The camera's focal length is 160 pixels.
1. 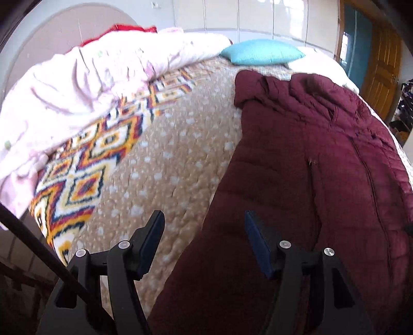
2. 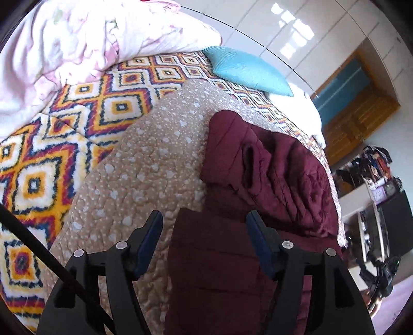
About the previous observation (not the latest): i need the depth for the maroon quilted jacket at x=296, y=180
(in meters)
That's 0.170 m.

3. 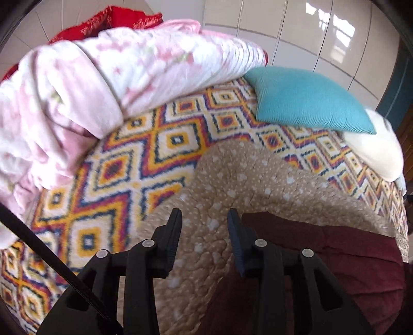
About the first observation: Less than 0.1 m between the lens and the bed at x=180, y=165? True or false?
False

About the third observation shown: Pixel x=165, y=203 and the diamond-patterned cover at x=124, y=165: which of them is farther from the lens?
The diamond-patterned cover at x=124, y=165 is more distant.

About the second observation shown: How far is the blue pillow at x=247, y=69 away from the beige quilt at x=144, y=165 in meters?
approx 0.609 m

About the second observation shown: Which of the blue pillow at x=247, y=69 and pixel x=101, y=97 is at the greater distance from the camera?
The more distant is the blue pillow at x=247, y=69.

